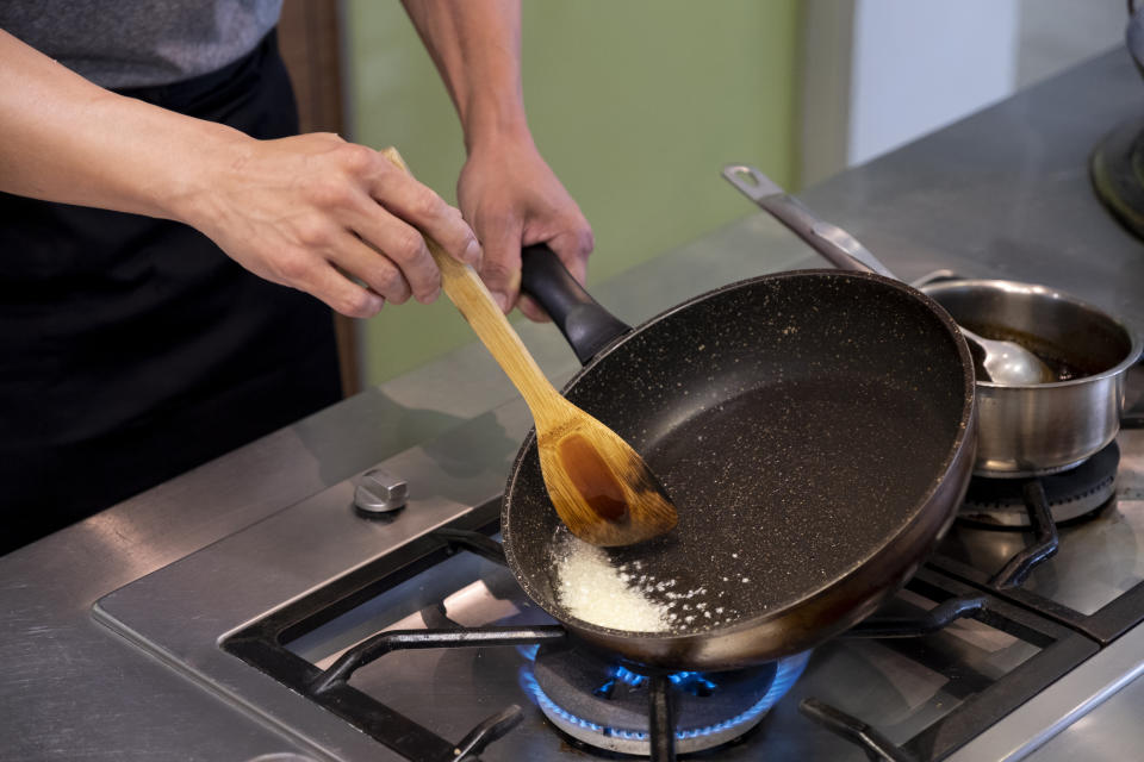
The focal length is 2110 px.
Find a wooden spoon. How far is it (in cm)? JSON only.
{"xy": [564, 430], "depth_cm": 122.6}
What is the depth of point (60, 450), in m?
1.569
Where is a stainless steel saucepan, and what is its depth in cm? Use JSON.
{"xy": [1054, 405], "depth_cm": 122.6}
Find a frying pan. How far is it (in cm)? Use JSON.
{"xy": [762, 454], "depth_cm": 125.9}
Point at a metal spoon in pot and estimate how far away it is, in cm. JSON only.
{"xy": [862, 260], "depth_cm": 133.7}
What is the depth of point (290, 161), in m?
1.189
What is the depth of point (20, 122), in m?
1.219
